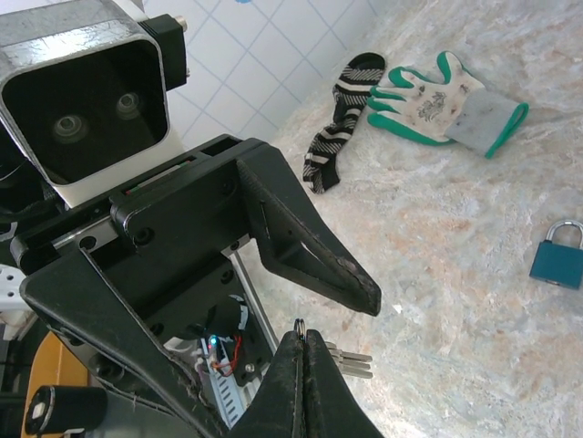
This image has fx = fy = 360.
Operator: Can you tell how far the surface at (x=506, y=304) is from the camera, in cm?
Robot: 34.1 cm.
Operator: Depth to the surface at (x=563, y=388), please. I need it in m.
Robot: 0.293 m.
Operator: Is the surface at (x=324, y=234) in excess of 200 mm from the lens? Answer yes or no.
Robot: No.
